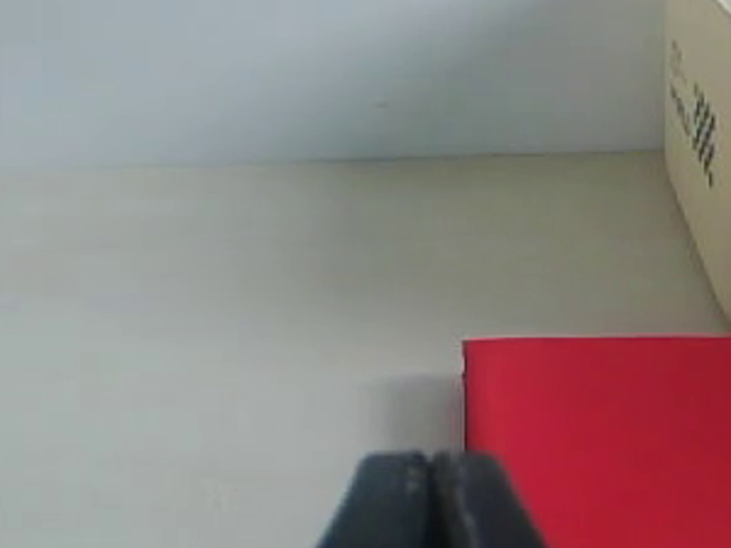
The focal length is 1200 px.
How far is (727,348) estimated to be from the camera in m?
0.423

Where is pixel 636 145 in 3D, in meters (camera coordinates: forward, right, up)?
(0.631, 0.144, 0.068)

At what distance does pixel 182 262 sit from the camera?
0.555m

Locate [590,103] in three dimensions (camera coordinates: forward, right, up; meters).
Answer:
(0.623, 0.118, 0.089)

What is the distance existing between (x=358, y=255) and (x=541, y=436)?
179mm

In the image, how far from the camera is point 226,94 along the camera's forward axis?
0.629m

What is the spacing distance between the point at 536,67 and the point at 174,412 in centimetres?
27.6

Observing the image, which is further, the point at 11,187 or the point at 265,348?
the point at 11,187

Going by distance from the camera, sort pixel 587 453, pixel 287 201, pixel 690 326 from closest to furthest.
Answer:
pixel 587 453 → pixel 690 326 → pixel 287 201

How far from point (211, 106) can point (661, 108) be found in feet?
0.777

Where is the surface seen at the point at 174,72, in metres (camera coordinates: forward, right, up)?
(0.624, -0.098, 0.105)

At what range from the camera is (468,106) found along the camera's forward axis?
62.7 centimetres

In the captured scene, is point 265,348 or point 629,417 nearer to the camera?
point 629,417

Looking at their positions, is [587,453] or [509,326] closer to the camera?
[587,453]

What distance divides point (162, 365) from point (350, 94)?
207mm

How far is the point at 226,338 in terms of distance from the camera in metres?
0.496

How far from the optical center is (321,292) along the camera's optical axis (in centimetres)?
52.2

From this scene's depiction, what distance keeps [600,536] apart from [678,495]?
3.1 cm

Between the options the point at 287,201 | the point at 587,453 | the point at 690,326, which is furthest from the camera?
the point at 287,201

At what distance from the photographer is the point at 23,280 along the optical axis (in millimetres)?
553

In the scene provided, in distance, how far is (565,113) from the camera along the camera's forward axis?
0.626 m

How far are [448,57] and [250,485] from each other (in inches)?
11.14

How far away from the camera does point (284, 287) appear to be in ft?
1.733
